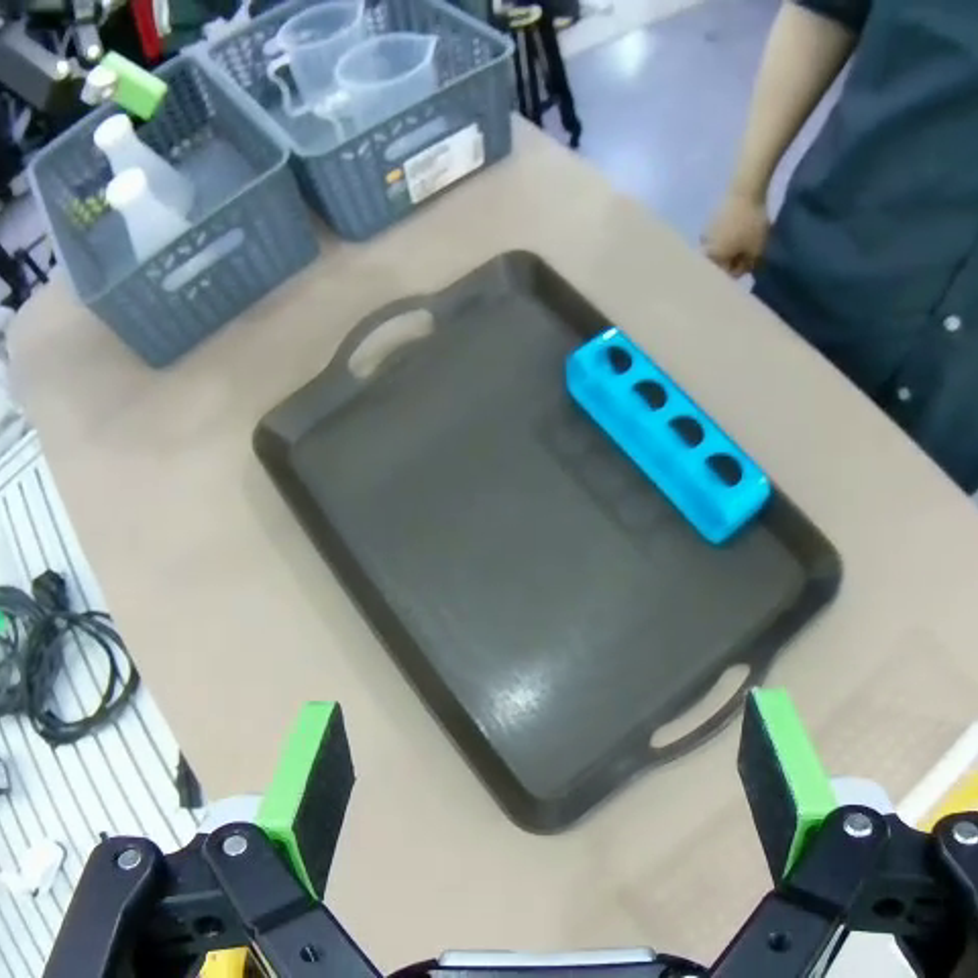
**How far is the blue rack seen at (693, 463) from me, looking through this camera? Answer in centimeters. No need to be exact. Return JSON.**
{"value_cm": 49}

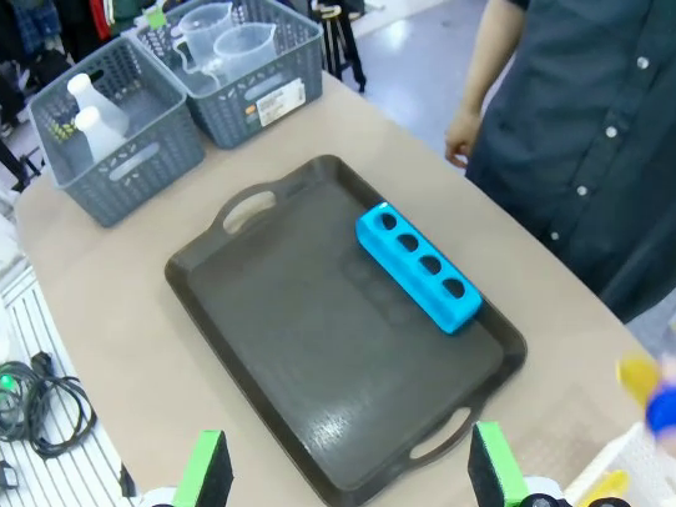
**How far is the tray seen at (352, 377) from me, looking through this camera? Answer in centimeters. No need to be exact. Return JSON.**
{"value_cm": 51}

